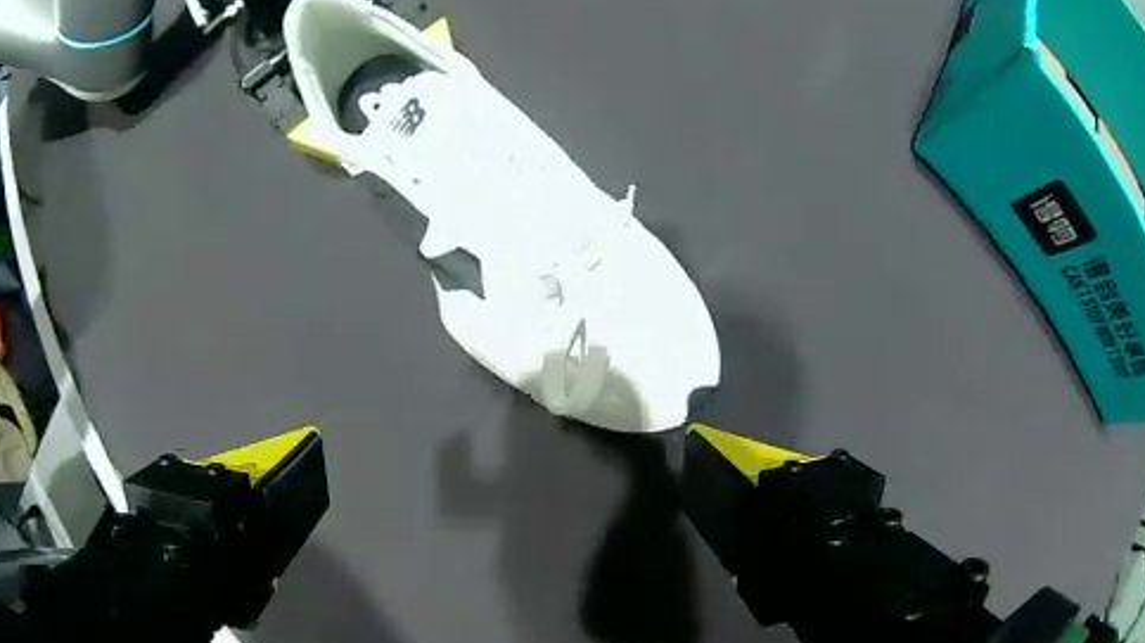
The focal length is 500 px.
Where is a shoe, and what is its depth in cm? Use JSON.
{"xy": [494, 209], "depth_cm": 21.3}
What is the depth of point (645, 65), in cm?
30.9
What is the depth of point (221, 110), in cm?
36.3
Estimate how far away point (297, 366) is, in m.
0.302
